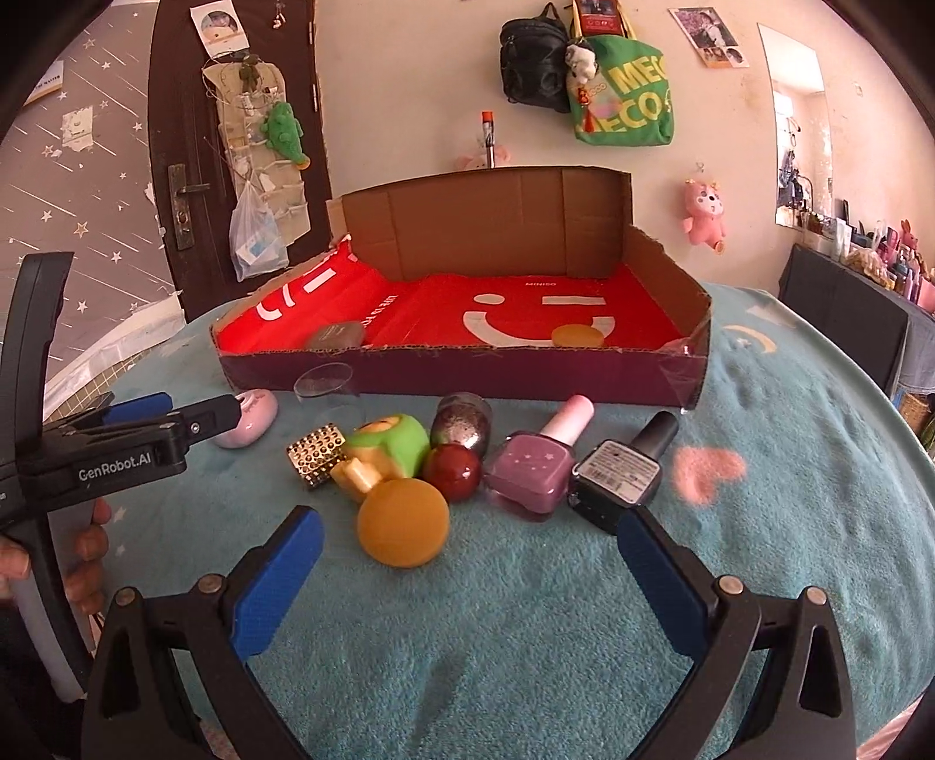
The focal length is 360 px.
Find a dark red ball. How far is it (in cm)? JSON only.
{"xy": [453, 468], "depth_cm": 15.0}
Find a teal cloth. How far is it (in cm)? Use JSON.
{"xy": [520, 645], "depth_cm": 10.1}
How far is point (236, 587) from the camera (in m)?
0.06
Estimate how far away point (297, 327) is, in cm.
31.9
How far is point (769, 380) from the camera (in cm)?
20.5
